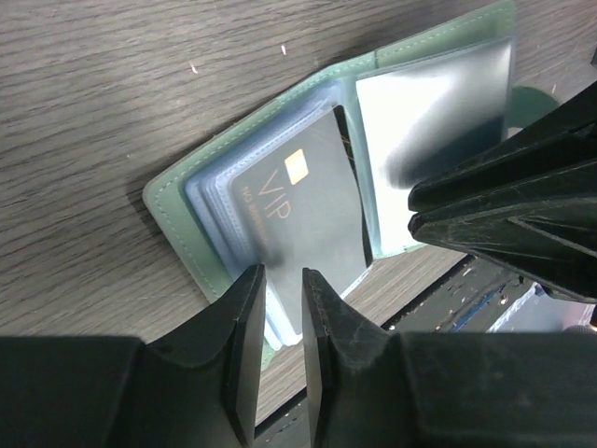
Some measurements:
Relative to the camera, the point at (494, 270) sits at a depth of 14 inches.
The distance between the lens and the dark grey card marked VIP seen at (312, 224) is 6 inches.
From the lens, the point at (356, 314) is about 4 inches away.
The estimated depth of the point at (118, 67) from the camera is 4 inches.
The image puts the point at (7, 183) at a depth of 4 inches.
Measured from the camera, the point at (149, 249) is 5 inches away.
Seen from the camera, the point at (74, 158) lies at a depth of 4 inches.
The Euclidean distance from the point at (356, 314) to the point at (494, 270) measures 12 inches.
